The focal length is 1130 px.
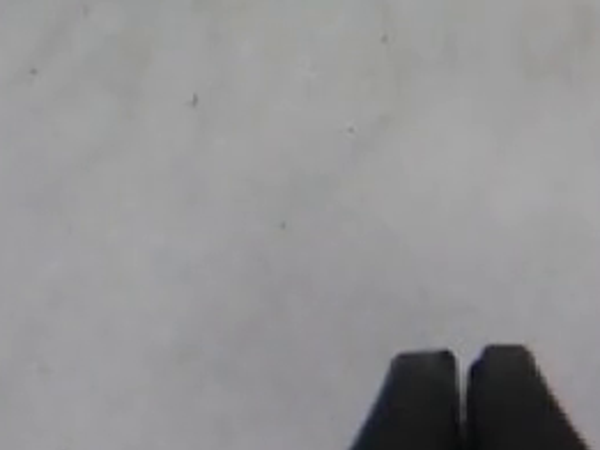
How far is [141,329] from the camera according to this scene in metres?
0.192

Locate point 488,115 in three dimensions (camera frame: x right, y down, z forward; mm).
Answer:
(30, -18, 180)

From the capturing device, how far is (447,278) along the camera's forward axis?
17.3 centimetres

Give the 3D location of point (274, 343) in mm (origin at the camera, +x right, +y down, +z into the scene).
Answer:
(-4, 18, 180)

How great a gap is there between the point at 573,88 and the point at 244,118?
58mm

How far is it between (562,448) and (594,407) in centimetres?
5.9

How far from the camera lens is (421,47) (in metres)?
0.190

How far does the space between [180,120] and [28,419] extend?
55mm

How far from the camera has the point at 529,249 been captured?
0.169 meters

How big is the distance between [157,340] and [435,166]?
0.053m

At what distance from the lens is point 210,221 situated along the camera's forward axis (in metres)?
0.194

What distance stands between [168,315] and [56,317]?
2.1cm

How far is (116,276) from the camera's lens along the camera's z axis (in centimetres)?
19.8

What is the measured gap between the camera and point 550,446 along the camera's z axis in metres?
0.101

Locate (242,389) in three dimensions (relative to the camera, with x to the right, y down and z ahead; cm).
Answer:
(-0.8, 2.5, 18.0)

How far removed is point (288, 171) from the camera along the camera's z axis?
0.630 feet

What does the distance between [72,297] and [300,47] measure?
57mm

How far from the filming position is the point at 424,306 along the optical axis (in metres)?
0.172
